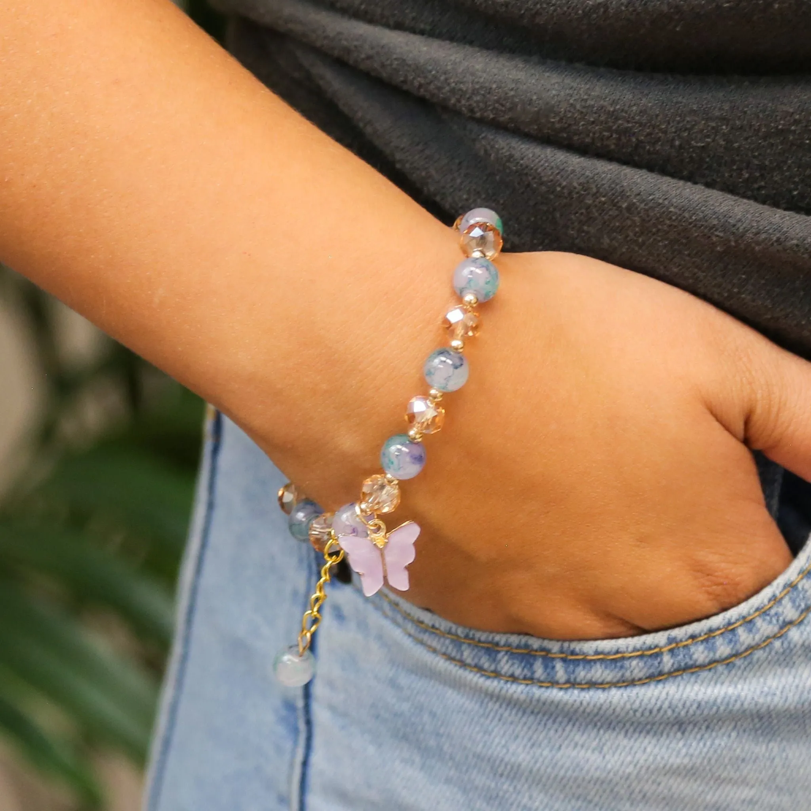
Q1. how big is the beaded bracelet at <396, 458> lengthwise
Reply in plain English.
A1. My estimate is 10 centimetres.

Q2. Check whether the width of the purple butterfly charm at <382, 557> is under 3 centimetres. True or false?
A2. true

